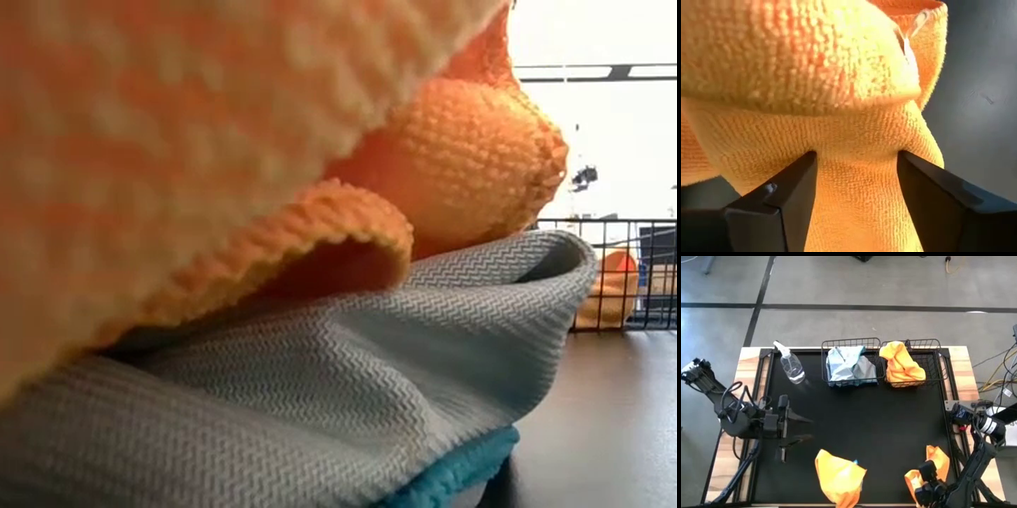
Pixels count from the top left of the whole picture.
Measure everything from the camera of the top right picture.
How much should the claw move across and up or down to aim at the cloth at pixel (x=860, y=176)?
0.1 centimeters left and 0.7 centimeters down
